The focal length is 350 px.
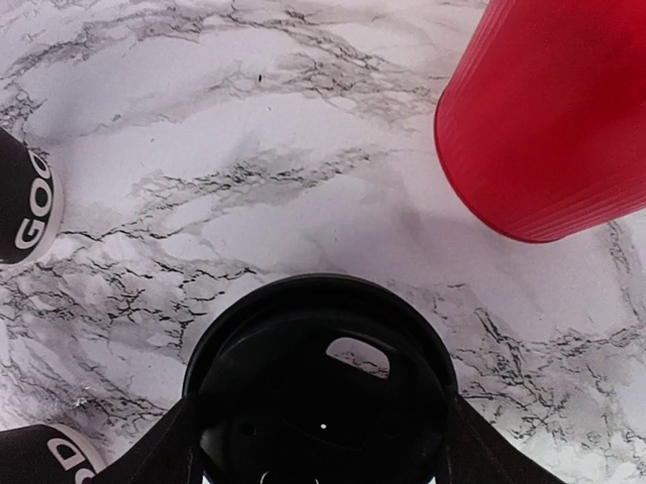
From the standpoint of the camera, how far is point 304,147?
0.538ft

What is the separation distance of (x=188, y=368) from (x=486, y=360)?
0.423 ft

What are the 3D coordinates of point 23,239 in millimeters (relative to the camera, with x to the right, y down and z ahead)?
(-148, 0, 134)

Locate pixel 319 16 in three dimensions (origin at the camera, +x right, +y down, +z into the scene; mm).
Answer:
(3, -134, 180)

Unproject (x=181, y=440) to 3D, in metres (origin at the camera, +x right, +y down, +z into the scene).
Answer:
(-0.035, 0.052, 0.076)

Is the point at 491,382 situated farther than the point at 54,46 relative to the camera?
No

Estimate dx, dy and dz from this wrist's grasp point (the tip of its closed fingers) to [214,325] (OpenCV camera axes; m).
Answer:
(-0.031, -0.026, 0.007)

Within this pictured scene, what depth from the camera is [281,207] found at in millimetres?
159

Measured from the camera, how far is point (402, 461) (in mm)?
82

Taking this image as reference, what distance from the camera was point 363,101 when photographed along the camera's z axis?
0.550 feet

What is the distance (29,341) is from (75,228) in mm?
75

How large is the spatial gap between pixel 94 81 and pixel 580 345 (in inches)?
12.92

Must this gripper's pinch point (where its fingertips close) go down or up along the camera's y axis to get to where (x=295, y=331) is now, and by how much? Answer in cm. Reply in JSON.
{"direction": "up", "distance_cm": 2.8}

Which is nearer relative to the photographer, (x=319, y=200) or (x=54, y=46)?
(x=319, y=200)

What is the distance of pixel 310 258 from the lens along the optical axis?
0.154 meters

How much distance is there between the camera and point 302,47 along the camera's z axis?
0.575 ft

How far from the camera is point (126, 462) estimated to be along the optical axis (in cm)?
5.7

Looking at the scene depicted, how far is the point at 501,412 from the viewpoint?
13.8 cm

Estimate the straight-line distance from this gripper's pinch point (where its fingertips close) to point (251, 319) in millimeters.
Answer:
35

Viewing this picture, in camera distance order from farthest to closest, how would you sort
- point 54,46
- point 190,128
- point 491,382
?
point 54,46 → point 190,128 → point 491,382

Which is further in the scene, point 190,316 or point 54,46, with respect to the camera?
point 54,46

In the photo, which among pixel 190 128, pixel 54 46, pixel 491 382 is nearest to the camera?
pixel 491 382

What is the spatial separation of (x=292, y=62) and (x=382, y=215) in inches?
3.85

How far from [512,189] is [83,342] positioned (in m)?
0.215

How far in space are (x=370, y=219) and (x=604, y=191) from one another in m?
0.099

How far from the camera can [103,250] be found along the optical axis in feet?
0.519

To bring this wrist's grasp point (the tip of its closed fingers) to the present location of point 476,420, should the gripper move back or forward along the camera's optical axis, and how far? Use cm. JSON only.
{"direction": "back", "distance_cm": 2.1}
